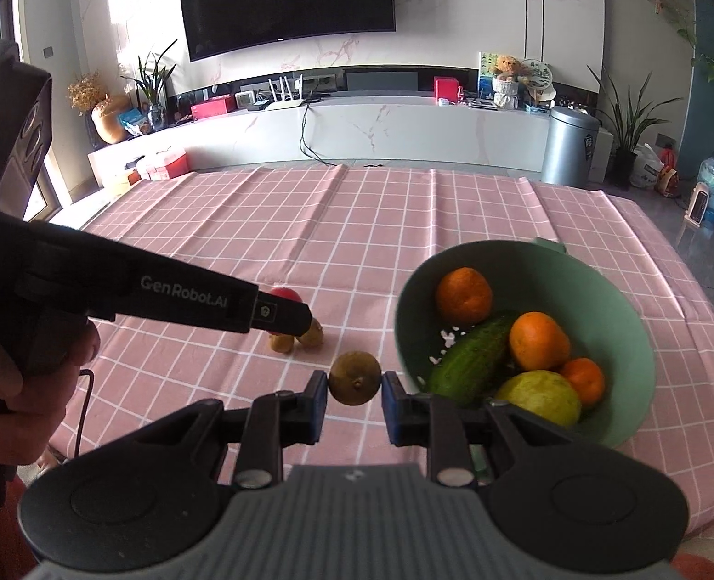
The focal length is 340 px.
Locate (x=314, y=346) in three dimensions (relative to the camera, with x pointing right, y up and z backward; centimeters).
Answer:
(-3.8, -5.0, -30.4)

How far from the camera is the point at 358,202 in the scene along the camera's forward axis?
0.51 metres

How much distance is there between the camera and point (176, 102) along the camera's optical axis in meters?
1.85

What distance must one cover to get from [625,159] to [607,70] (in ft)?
1.77

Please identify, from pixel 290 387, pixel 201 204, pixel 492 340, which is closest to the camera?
pixel 492 340

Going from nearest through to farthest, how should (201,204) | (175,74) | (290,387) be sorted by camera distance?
(290,387) → (201,204) → (175,74)

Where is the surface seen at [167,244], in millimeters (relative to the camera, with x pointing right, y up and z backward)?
(-288, 70, -463)

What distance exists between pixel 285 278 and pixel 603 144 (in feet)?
6.13

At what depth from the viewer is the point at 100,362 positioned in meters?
0.30

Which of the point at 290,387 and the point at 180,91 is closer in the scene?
the point at 290,387

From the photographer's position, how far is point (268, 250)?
0.42 m

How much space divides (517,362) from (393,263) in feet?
0.64

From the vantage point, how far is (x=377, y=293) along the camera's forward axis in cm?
35.1

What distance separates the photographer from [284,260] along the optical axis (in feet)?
1.32

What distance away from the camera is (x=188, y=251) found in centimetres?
43.8

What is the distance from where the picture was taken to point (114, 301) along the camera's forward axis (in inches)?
2.89

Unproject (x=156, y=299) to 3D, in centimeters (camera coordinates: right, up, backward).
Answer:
(-5.6, -0.2, -8.4)

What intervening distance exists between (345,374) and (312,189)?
46.4cm

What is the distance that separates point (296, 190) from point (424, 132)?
4.169ft

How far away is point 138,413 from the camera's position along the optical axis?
0.830 ft

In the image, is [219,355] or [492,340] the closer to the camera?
[492,340]

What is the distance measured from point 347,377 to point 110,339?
1.114 feet
